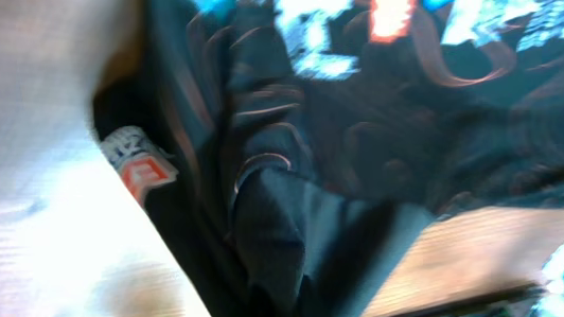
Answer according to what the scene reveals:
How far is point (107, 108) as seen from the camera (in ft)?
0.662

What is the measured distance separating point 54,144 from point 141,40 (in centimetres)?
8.1

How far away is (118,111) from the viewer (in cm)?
20.0

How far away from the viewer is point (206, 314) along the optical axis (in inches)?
12.86

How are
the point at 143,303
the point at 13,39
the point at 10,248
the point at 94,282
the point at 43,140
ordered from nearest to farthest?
the point at 13,39, the point at 43,140, the point at 10,248, the point at 94,282, the point at 143,303

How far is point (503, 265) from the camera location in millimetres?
513

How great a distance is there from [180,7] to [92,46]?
0.052 meters

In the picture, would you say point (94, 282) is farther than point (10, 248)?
Yes

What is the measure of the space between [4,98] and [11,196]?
63mm

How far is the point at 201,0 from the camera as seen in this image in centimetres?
19.1

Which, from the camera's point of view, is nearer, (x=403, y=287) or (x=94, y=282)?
(x=94, y=282)

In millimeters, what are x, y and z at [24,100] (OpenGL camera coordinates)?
(-141, 32, -190)

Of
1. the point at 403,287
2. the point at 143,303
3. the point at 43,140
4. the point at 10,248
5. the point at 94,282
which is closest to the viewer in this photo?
the point at 43,140

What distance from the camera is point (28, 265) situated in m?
0.237

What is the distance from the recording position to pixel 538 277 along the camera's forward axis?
0.594 m

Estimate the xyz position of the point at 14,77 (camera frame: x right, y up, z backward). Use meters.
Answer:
(-0.141, 0.042, -0.184)

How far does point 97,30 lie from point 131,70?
0.026 meters

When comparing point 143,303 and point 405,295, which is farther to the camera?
point 405,295

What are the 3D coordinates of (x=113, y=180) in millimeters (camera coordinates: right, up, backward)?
(-112, -15, -230)

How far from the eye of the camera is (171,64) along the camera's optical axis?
0.192 metres

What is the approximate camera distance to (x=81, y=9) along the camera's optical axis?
18.0 centimetres

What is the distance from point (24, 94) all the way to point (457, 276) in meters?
0.522

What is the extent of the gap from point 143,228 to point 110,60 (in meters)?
0.123
